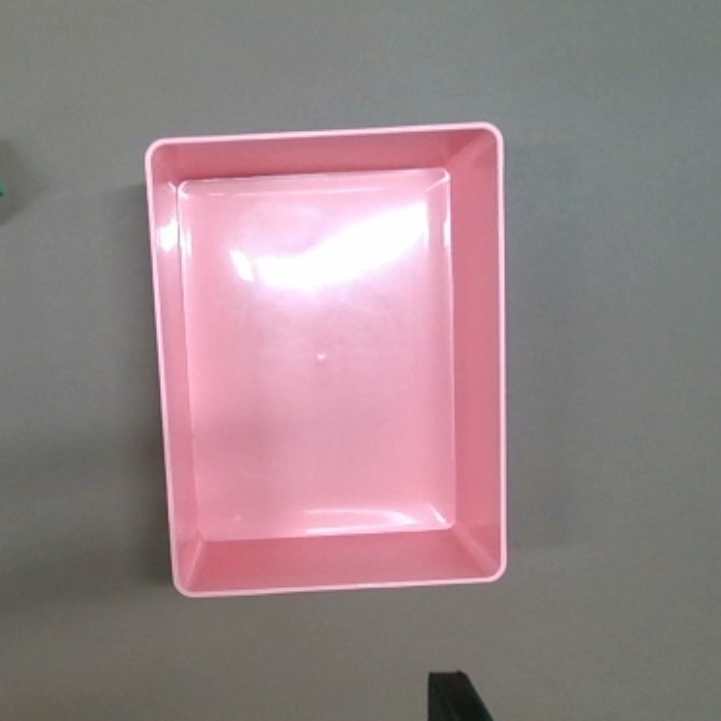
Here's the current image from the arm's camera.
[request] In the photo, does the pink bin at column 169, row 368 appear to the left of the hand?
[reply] yes
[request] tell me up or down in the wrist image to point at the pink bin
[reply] up
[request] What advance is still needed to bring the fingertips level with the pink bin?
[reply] ~15.2 in
